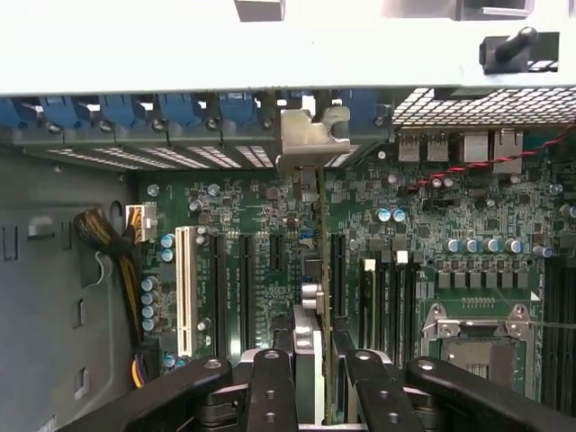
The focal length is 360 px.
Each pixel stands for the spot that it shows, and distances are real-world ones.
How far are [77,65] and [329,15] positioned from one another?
208mm

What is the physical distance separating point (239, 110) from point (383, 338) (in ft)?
0.61

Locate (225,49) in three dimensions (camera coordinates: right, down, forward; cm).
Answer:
(-1.5, -4.3, 8.9)

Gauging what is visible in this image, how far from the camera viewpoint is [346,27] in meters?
0.09

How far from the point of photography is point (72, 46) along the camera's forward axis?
8.9 centimetres

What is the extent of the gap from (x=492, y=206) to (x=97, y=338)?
10.05 inches

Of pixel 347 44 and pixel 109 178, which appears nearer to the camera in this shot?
pixel 347 44

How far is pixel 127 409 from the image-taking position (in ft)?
0.26

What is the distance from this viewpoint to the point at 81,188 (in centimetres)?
18.9

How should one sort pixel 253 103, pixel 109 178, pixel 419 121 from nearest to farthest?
pixel 253 103 < pixel 419 121 < pixel 109 178

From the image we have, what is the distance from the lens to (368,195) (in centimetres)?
23.8

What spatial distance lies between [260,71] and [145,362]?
0.676 feet

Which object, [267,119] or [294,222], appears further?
[294,222]

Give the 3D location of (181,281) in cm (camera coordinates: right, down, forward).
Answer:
(-6.8, 3.9, 22.9)

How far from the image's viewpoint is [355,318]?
0.24 meters

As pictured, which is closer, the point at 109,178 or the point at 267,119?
the point at 267,119

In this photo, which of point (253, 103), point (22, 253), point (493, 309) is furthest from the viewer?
point (493, 309)

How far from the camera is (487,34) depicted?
88 mm

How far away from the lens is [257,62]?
0.291ft

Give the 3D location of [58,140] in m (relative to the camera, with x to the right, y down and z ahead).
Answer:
(-0.087, -0.030, 0.133)

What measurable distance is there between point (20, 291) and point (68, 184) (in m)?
0.06

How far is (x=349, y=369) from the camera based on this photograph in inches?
3.94

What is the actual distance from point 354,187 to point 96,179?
0.16 metres
